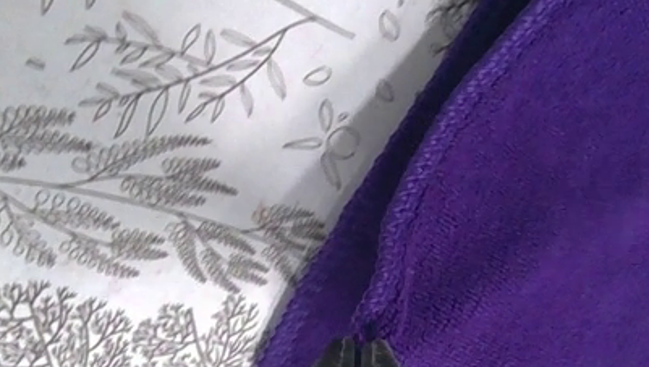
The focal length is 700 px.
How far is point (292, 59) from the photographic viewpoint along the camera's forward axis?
0.526 feet

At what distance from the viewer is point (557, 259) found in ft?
0.689

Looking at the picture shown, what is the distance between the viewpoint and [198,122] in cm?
15.7

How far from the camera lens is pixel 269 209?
0.170 meters

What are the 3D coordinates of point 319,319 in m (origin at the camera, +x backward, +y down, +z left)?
(-0.185, 0.037, 0.001)

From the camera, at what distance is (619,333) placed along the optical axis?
23.5cm

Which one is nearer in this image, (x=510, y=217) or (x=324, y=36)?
(x=324, y=36)

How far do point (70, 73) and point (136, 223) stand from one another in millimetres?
35

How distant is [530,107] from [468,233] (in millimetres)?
38

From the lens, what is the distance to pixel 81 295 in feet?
0.525

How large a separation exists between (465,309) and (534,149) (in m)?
0.050

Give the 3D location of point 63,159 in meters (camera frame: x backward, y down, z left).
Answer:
(-0.149, -0.005, 0.054)

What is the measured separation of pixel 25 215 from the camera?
150 millimetres

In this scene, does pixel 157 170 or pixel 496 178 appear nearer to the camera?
pixel 157 170

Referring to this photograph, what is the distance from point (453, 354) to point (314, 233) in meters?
0.063

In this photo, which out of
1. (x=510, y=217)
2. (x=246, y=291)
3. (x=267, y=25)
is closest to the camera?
(x=267, y=25)

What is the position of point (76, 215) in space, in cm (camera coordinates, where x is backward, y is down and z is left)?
(-15.4, 0.7, 5.3)

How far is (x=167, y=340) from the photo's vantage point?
172 millimetres

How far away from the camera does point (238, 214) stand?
168mm

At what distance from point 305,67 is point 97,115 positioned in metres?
0.046

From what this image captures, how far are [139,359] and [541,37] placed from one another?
0.423 feet

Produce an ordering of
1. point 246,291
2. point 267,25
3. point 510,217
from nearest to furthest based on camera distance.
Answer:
point 267,25
point 246,291
point 510,217

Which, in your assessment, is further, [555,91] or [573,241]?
[573,241]
